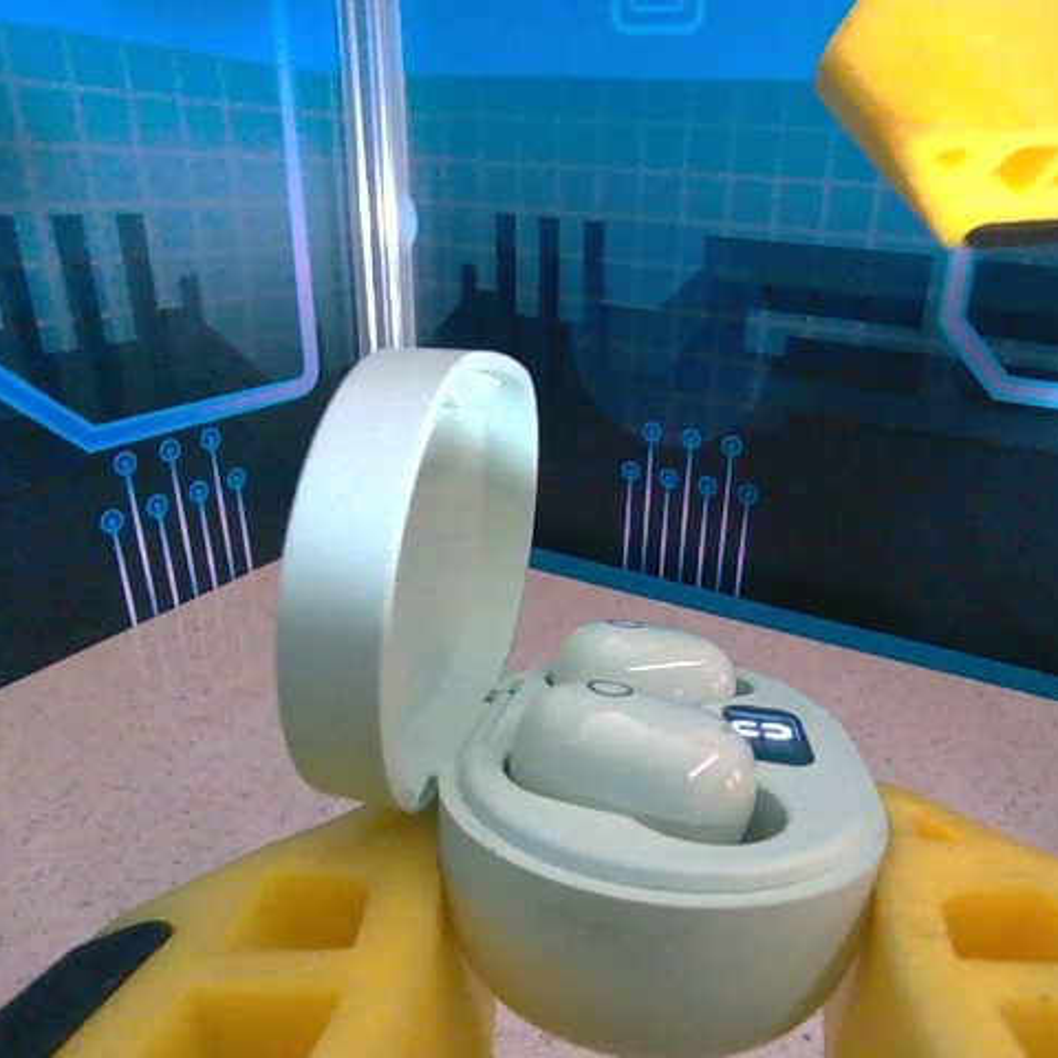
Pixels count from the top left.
Prompt: Interpolating halfway from the lid toward the seated earbud @ (600, 743), is the new point to the left or right of where you started?
Response: right

Prompt: Would it be wrong to deny that the lid is to the right of the seated earbud @ (600, 743), from the camera's perspective?
Response: no

